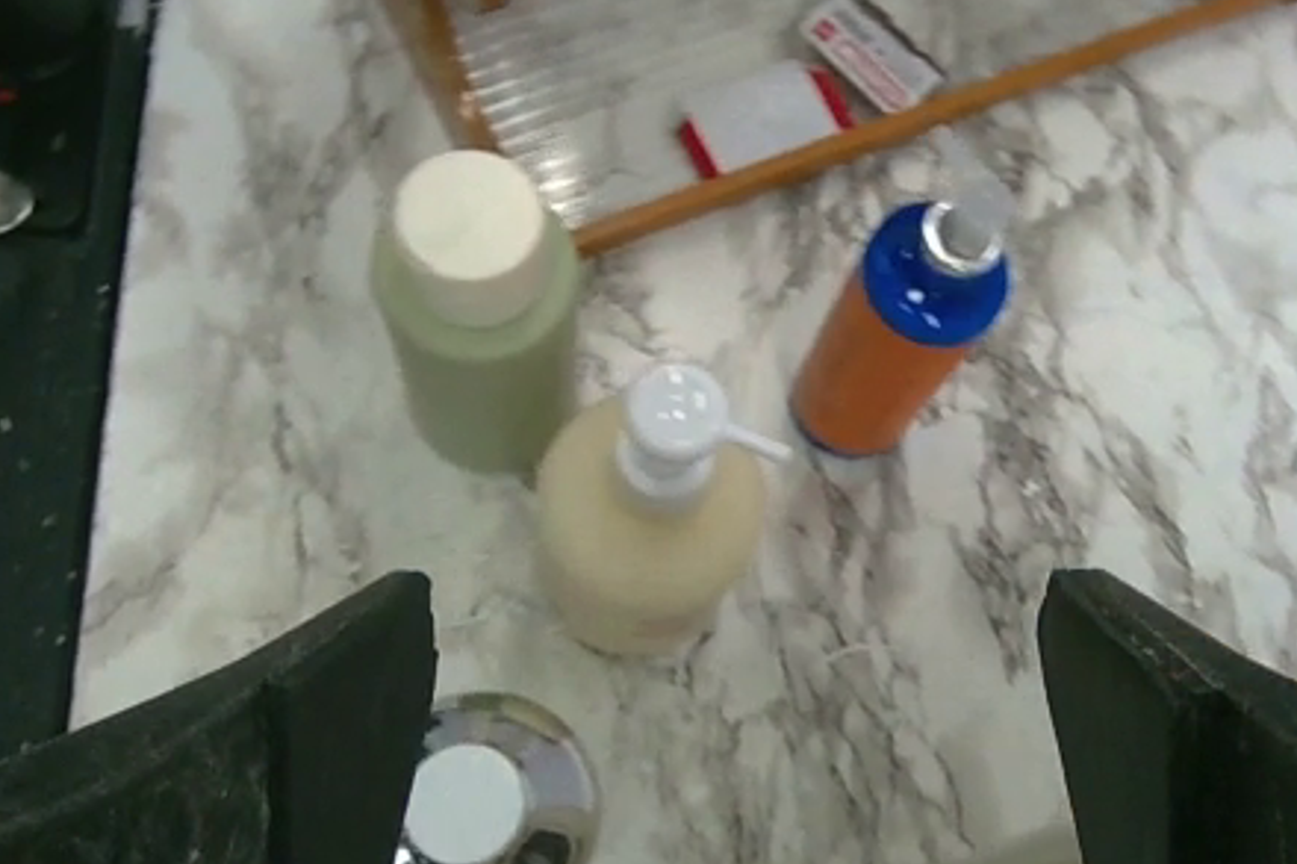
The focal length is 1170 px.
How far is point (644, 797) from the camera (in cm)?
46.5
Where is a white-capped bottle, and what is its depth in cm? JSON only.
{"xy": [652, 493], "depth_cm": 34.9}
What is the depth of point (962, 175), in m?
0.595
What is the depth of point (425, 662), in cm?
14.4
